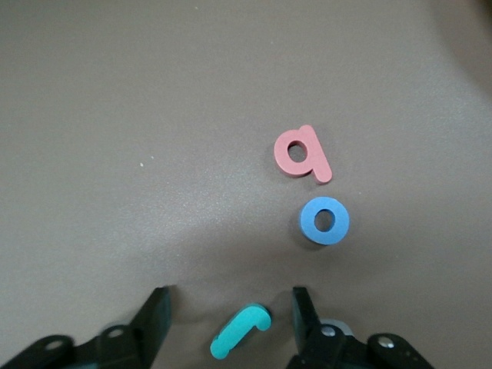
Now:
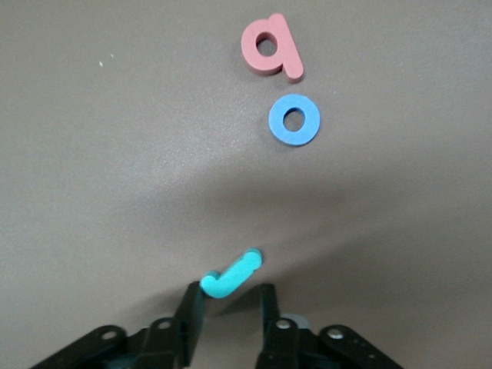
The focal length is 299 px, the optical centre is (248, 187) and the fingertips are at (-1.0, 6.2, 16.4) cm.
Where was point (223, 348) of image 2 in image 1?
out of view
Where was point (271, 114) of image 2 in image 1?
[303, 214]
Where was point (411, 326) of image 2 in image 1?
out of view
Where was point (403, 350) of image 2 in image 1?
out of view
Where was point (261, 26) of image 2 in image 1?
[292, 135]
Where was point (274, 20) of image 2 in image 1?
[304, 130]
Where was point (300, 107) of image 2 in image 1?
[330, 208]
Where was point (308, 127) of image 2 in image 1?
[338, 228]
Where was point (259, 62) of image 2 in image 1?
[291, 167]
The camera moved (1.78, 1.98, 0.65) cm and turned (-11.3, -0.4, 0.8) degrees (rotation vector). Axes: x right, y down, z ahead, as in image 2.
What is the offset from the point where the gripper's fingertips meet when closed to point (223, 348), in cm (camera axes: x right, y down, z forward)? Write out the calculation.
Match in image 1: out of view, so can't triangulate
Estimated depth ≈ 15.9 cm
Right of the camera = (x - centre x) · depth / focal length = (223 - 248) · 15.9 / 299 = -1.3 cm
Down from the camera = (y - centre y) · depth / focal length = (348 - 187) · 15.9 / 299 = 8.6 cm
From the fingertips = (right, down, depth) - fingertips = (-1.3, 8.6, 15.9) - (-1.0, 6.2, 16.4) = (-0.3, 2.4, -0.5) cm
Between the fingers? no
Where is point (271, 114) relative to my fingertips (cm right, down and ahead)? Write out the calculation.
Match in image 1: (303, 214)
Lens distortion: small
Corrected for the turn = (303, 214) rotated by (11.3, 0.4, -0.8) degrees = (305, 154)
Parallax in y = 154 - 114 = 40 px
Pixels from centre = 154 - 187 = -33 px
Depth = (focal length · move down - pixels from centre · move ahead) / parallax = (299 · 1.98 - (-33) · 0.65) / 40 = (592.02 - (-21.45)) / 40 = 613.47 / 40 = 15.3 cm
Right of the camera = (x - centre x) · depth / focal length = (271 - 248) · 15.3 / 299 = 1.2 cm
Down from the camera = (y - centre y) · depth / focal length = (114 - 187) · 15.3 / 299 = -3.7 cm
From the fingertips = (right, down, depth) - fingertips = (1.2, -3.7, 15.3) - (-1.0, 6.2, 16.4) = (2.2, -9.9, -1.1) cm
Between the fingers? no
